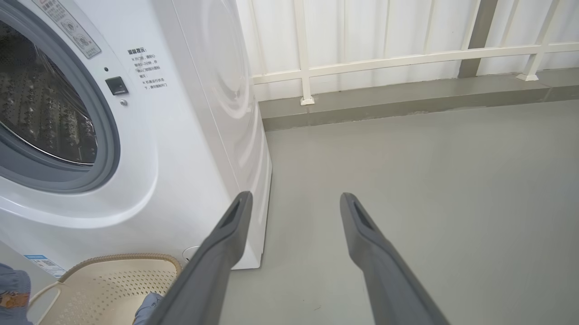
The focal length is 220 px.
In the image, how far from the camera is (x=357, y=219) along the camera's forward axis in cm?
8.6

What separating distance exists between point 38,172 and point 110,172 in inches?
6.55

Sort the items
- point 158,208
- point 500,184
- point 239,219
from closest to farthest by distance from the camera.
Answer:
point 239,219, point 158,208, point 500,184

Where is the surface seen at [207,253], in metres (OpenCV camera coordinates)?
(-0.025, 0.029, 0.071)

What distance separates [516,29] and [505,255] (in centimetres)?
100.6

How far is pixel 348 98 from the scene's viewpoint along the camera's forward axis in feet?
3.632

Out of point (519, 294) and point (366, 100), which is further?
point (366, 100)

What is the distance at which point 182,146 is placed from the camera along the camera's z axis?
317mm

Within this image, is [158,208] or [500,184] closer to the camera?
[158,208]

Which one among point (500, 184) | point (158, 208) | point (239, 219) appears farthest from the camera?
point (500, 184)

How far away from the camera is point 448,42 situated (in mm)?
976

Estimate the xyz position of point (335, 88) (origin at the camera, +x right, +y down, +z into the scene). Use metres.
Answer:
(0.253, -0.391, 1.194)

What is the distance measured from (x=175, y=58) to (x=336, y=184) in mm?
583

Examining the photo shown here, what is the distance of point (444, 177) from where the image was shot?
0.673 metres

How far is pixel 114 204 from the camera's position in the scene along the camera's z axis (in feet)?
1.353

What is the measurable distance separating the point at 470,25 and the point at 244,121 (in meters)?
1.078

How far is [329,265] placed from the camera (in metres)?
0.512

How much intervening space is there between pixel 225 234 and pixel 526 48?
1427 millimetres

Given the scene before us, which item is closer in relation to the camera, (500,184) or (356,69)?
(500,184)

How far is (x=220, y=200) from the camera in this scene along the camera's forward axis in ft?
1.244

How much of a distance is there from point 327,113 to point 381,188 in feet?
1.554

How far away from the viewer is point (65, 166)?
1.402 ft

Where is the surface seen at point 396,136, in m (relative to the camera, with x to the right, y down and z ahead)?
(0.430, -0.098, 0.884)
